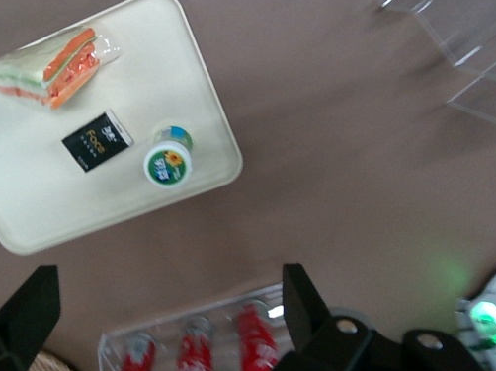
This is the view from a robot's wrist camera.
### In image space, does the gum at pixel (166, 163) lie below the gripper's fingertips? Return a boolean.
false

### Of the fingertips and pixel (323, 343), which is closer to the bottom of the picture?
pixel (323, 343)

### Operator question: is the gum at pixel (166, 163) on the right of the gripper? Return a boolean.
false

